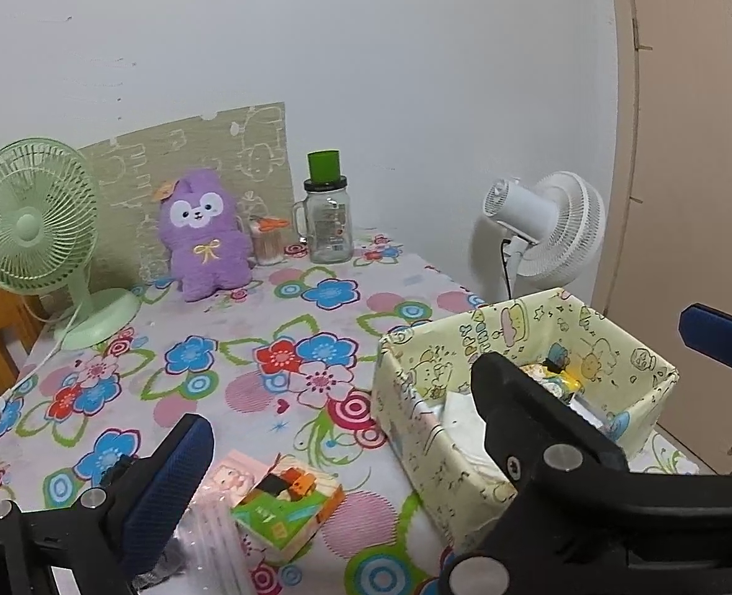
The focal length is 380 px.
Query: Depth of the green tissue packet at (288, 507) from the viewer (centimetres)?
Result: 23.7cm.
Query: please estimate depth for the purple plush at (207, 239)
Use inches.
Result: 22.1in.
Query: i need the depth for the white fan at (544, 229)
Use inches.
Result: 30.7in.
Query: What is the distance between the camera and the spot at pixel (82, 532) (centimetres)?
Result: 5.1cm.
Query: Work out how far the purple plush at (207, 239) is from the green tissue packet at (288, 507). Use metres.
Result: 0.449m.
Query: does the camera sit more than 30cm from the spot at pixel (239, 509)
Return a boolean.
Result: False
